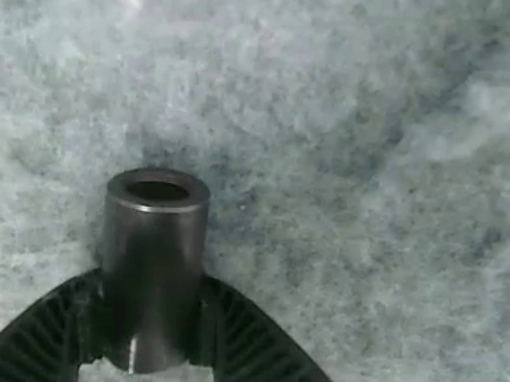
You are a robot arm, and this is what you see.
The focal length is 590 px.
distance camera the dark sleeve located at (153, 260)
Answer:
About 10.2 cm.
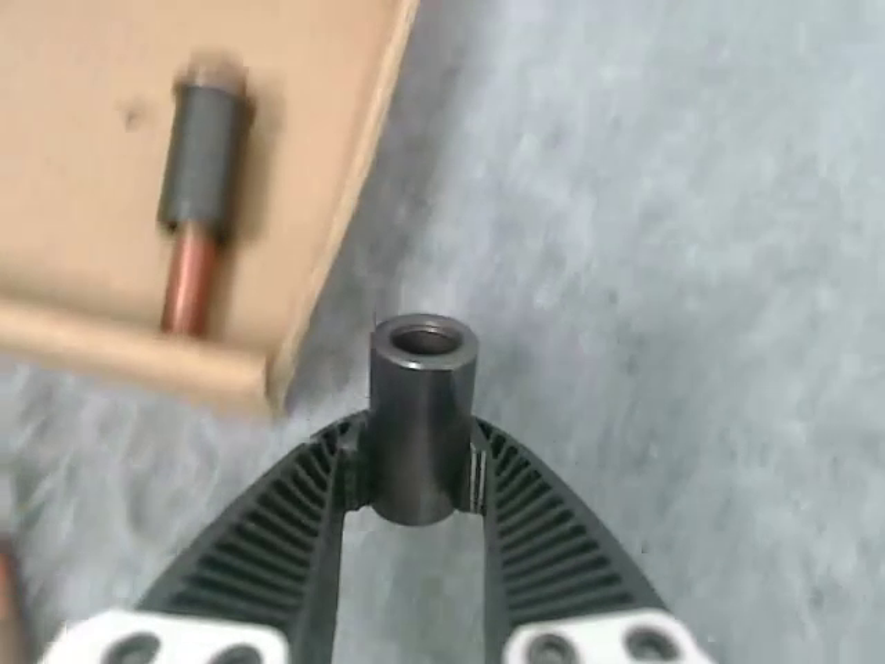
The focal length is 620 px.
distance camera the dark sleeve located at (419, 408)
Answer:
About 10.2 cm.
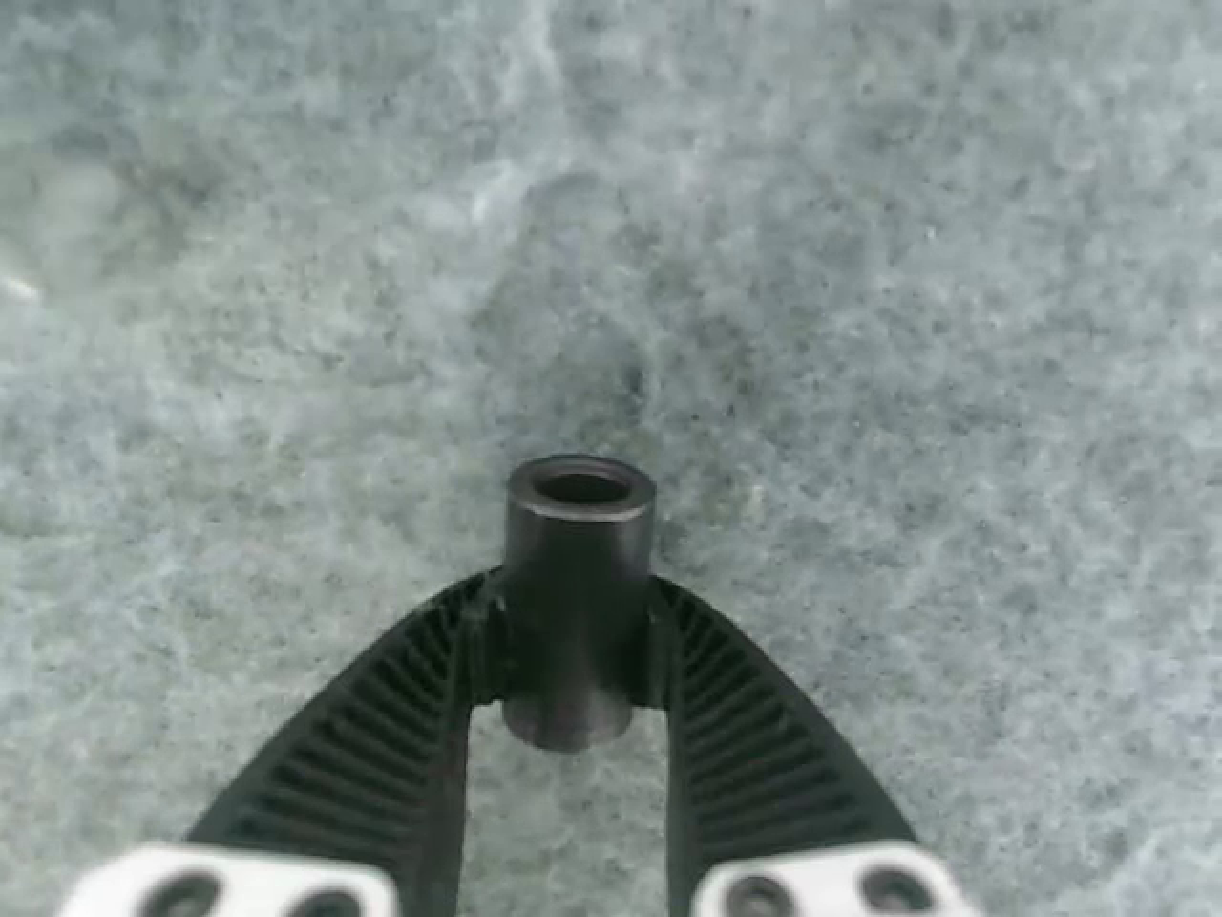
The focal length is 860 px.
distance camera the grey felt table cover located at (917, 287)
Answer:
About 12.6 cm.
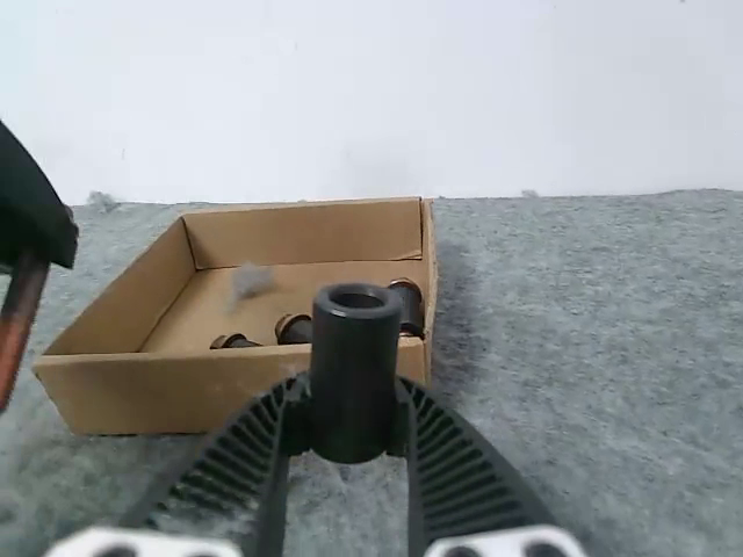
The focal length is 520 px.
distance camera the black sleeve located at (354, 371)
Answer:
About 10.4 cm.
